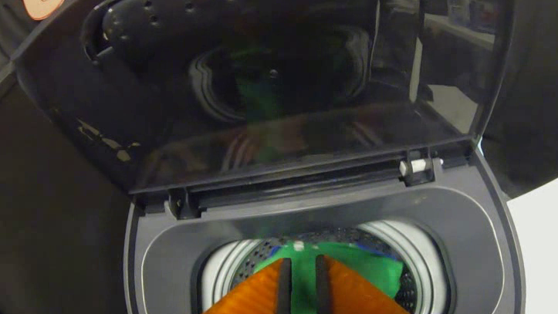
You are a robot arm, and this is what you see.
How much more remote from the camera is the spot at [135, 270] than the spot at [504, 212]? ~63 mm
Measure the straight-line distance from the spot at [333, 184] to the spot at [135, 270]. ~256 mm
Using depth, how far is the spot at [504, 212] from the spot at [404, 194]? ~117 mm
